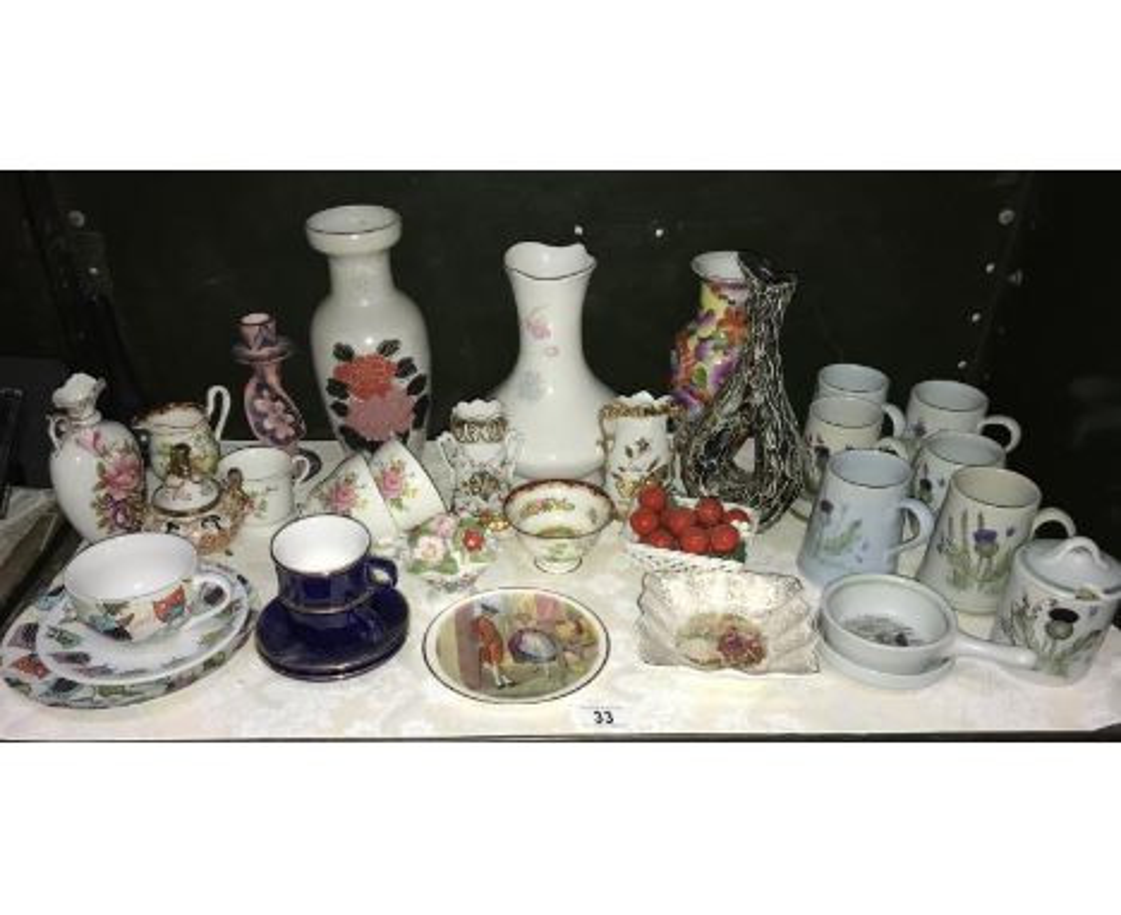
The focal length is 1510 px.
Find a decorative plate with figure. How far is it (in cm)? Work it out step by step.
Pixel: (516, 645)
Edge pixels: (425, 647), (607, 645)
Size in the image = sqrt((607 - 425)^2 + (647 - 645)^2) = 182 px
True size: about 13.8 cm
Distance = focal length * true size / size in the image = 1510 * 13.8 / 182 = 114.5 cm
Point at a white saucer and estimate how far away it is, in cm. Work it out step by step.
Pixel: (137, 657)
Edge pixels: (39, 657), (243, 623)
Size in the image = sqrt((243 - 39)^2 + (657 - 623)^2) = 207 px
True size: about 15.2 cm
Distance = focal length * true size / size in the image = 1510 * 15.2 / 207 = 110.9 cm
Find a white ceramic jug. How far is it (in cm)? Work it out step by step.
Pixel: (552, 365)
Edge pixels: (544, 245), (559, 475)
Size in the image = sqrt((559 - 544)^2 + (475 - 245)^2) = 230 px
True size: about 19.3 cm
Distance = focal length * true size / size in the image = 1510 * 19.3 / 230 = 126.7 cm
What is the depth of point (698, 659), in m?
1.122
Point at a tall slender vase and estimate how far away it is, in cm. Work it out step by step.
Pixel: (750, 413)
Edge pixels: (760, 528), (767, 264)
Size in the image = sqrt((767 - 760)^2 + (528 - 264)^2) = 264 px
True size: about 21.6 cm
Distance = focal length * true size / size in the image = 1510 * 21.6 / 264 = 123.5 cm
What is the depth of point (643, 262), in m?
1.337
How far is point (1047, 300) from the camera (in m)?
1.260
